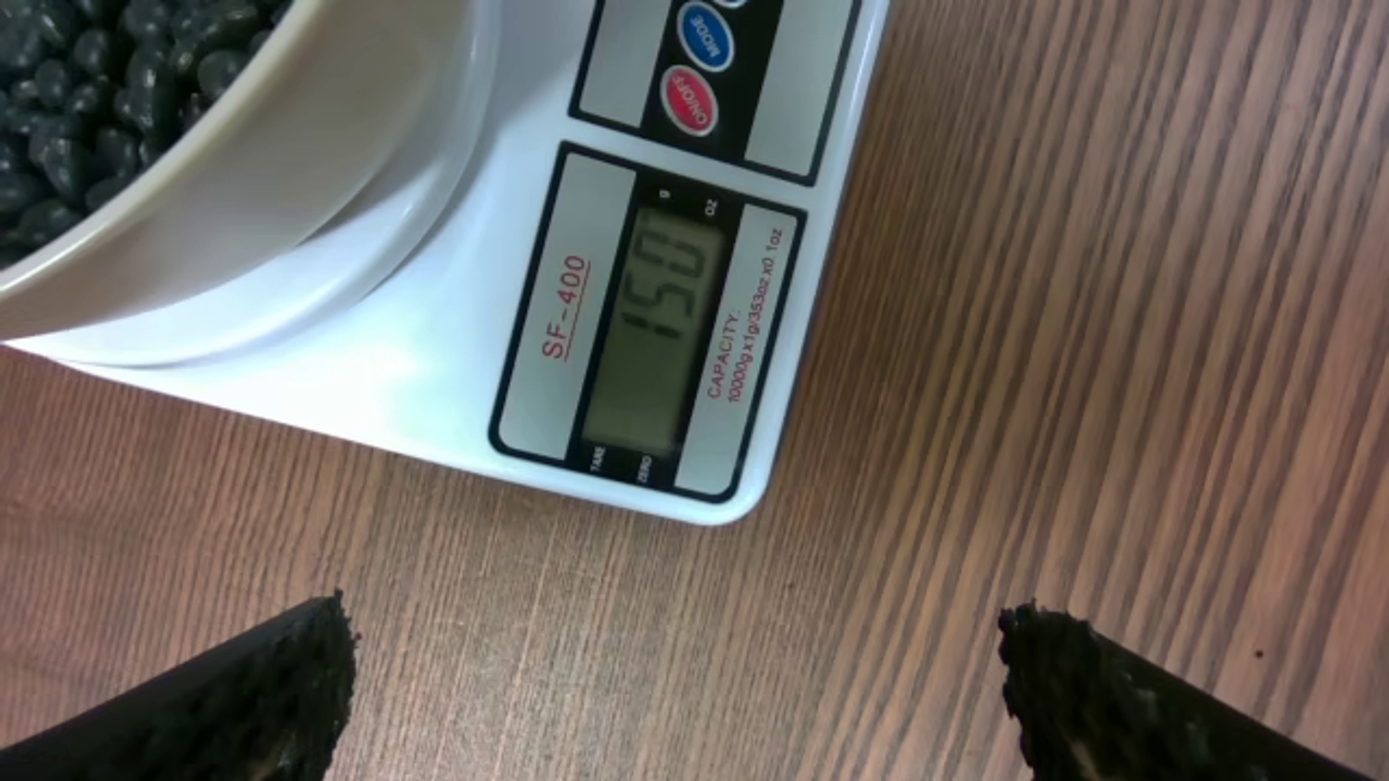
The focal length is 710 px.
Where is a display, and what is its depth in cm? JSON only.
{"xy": [654, 346], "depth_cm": 15.4}
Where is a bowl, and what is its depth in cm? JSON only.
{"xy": [300, 131], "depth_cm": 8.0}
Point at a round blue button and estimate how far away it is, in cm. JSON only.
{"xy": [706, 33], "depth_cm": 15.1}
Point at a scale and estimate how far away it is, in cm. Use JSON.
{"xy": [528, 326], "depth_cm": 15.1}
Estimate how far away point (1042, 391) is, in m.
0.17
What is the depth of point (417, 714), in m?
0.18
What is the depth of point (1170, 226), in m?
0.17
